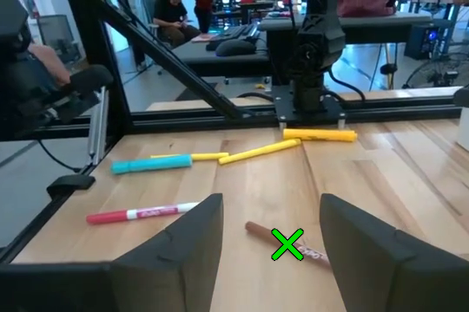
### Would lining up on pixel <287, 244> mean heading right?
yes

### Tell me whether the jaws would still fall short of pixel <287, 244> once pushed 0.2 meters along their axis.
no

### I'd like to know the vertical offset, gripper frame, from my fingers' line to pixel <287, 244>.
0.123 meters down

